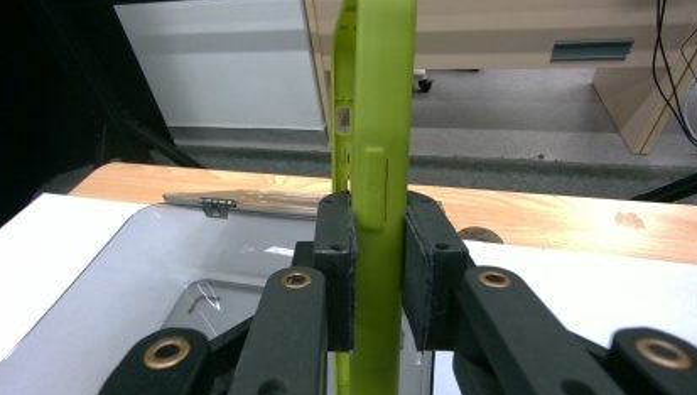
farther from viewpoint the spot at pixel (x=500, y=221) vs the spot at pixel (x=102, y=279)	spot at pixel (x=500, y=221)
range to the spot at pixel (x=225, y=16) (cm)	126.3
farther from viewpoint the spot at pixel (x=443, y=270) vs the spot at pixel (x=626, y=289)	spot at pixel (x=626, y=289)
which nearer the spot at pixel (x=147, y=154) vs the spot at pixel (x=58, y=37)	spot at pixel (x=58, y=37)
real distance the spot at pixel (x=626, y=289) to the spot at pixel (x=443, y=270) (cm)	30.5
